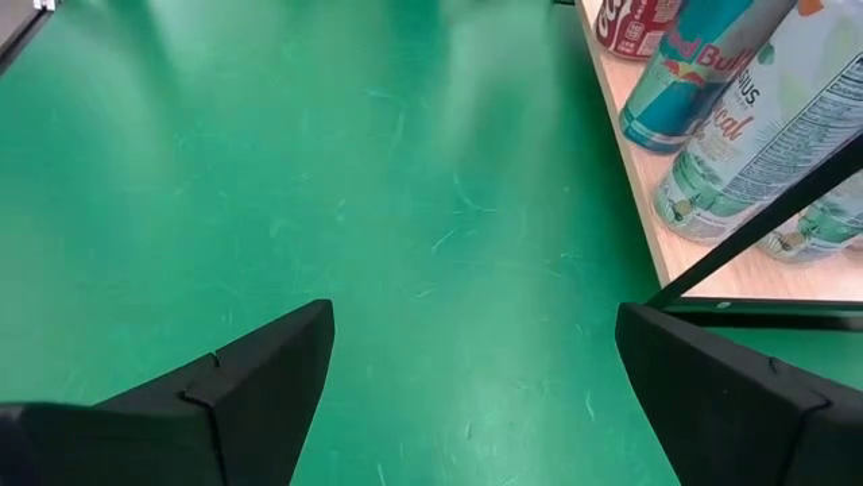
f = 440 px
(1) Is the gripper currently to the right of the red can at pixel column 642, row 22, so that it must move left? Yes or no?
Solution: No
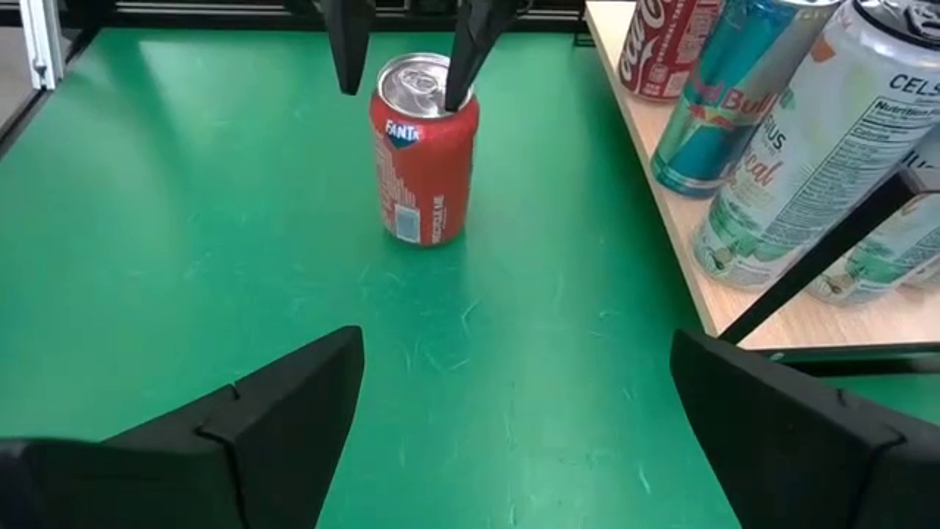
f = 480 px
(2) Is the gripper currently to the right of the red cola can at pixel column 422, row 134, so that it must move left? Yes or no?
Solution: Yes
